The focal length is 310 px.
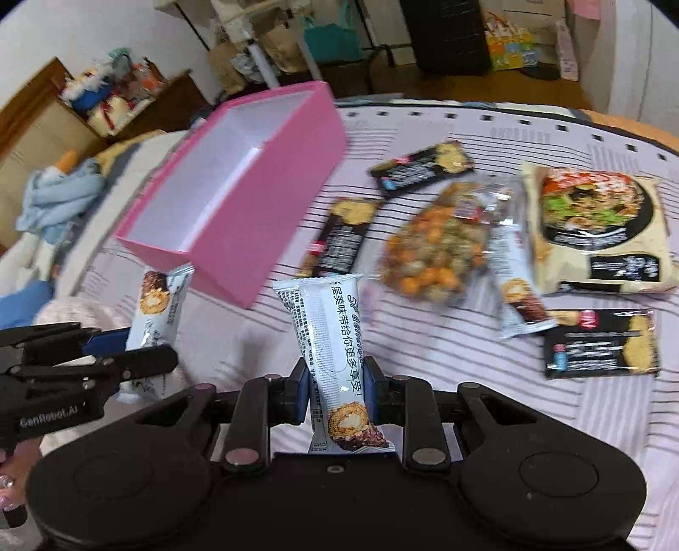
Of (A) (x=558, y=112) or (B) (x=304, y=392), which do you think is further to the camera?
(A) (x=558, y=112)

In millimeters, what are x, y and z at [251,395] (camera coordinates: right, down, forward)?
(-23, 28, 84)

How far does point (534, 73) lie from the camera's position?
39.48 inches

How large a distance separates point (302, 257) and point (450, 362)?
0.191 metres

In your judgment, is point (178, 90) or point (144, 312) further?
point (178, 90)

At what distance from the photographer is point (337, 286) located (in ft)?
0.450

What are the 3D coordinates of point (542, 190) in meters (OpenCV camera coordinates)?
(0.196, -0.097, 0.239)

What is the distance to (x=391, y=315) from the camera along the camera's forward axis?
269 mm

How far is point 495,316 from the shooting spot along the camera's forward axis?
232mm

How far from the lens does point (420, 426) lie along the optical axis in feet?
0.225

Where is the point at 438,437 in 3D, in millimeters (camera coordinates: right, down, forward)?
(23, 32, 64)

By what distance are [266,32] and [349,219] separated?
4.759 ft

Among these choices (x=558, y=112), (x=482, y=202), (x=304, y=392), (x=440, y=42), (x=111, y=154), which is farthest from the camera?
(x=440, y=42)

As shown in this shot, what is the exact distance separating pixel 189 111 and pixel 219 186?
3.310 feet

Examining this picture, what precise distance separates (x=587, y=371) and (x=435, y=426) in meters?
0.200

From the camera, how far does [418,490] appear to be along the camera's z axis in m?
0.049

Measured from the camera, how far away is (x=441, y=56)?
1097 mm

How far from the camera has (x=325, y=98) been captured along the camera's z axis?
34.2cm

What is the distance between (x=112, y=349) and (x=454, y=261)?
249 mm

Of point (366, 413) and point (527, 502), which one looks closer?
point (527, 502)

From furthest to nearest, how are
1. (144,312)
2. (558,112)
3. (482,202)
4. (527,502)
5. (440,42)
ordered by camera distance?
(440,42), (558,112), (482,202), (144,312), (527,502)

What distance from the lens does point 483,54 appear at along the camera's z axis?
101.8cm

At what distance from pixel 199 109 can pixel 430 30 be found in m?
1.103
